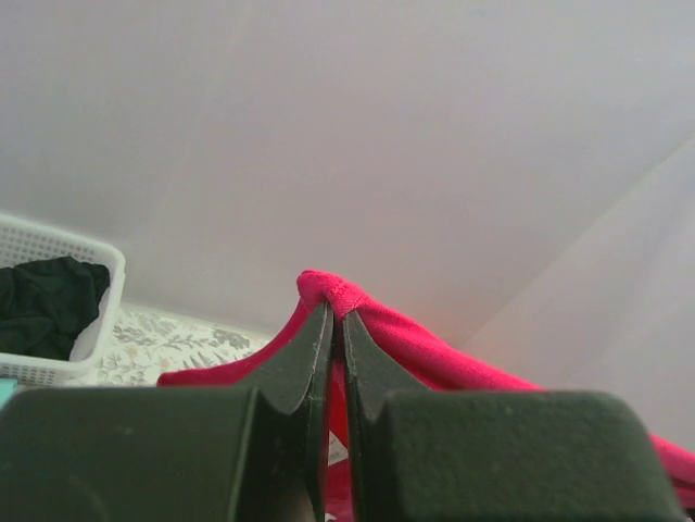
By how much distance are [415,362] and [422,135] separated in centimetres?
67.5

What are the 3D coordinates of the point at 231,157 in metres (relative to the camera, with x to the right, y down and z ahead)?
(-0.174, -0.175, 0.691)

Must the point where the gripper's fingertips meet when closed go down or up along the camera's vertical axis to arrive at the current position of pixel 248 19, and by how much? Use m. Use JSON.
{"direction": "up", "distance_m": 0.351}

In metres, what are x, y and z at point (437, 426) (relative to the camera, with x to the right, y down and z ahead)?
(0.008, 0.013, 0.034)

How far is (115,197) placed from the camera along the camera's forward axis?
27.36 inches

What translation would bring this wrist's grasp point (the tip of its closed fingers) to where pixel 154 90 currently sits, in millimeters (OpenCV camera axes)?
(-262, -267, 455)

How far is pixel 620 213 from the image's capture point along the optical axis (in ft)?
2.95

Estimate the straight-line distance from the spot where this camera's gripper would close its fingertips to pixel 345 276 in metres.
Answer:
0.76

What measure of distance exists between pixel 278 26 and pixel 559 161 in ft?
1.92

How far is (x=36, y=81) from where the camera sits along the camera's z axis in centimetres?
56.7

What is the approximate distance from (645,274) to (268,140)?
760 millimetres

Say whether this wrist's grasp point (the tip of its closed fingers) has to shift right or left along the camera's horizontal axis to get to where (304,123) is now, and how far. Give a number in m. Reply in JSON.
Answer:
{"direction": "left", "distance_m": 0.054}

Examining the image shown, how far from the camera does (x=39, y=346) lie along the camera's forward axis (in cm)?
62.8

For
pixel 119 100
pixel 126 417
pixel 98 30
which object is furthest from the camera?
pixel 119 100

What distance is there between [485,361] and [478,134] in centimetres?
58.3

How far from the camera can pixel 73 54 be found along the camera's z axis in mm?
556

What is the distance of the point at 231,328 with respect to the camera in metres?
0.90

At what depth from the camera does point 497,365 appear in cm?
103.6

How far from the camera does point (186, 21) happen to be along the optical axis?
559mm

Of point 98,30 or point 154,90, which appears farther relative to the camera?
point 154,90

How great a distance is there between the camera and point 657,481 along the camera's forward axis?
2.9 centimetres

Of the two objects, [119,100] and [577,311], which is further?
[577,311]

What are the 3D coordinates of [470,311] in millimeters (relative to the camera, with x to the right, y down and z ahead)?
(331, 117, 1069)

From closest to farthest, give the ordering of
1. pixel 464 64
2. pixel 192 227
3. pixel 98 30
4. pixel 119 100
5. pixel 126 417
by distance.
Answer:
pixel 126 417 → pixel 98 30 → pixel 119 100 → pixel 464 64 → pixel 192 227

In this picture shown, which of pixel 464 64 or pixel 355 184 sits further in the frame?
pixel 355 184

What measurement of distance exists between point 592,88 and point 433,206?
13.31 inches

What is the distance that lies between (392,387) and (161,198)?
71.6 centimetres
